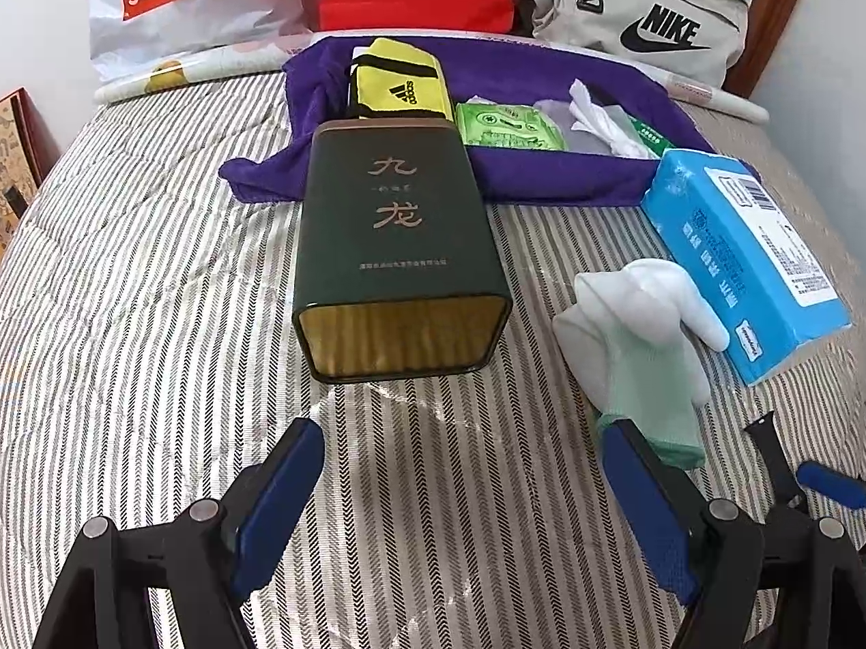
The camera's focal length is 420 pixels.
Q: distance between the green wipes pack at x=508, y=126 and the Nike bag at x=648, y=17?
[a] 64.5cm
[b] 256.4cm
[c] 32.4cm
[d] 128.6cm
[c]

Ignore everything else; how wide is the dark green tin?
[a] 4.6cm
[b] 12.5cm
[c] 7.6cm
[c]

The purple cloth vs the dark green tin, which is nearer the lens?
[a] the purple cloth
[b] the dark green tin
[b]

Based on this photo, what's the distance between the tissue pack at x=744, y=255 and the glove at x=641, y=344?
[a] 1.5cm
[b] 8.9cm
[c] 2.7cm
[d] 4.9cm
[b]

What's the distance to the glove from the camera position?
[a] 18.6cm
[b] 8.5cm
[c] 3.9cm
[a]

